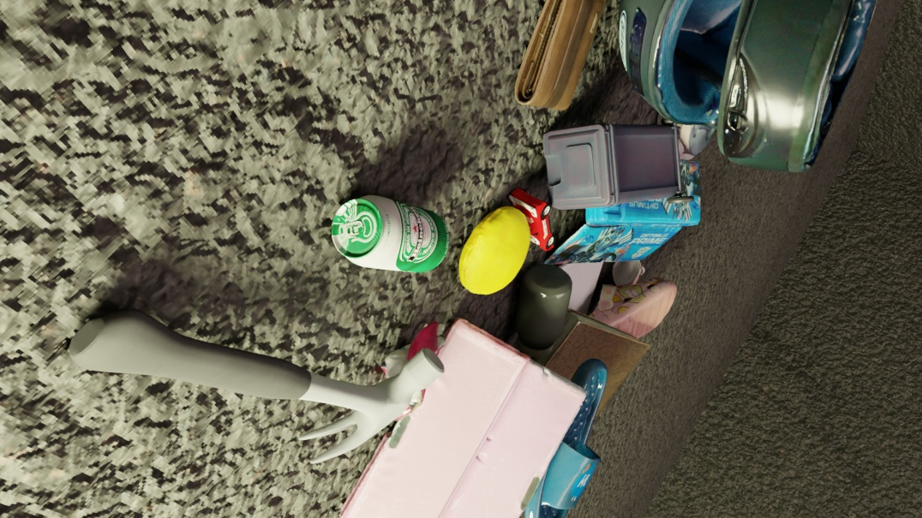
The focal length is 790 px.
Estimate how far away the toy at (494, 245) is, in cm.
78.2
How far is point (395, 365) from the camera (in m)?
0.699
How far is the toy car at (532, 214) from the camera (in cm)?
82.7
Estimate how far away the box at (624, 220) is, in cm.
100.9
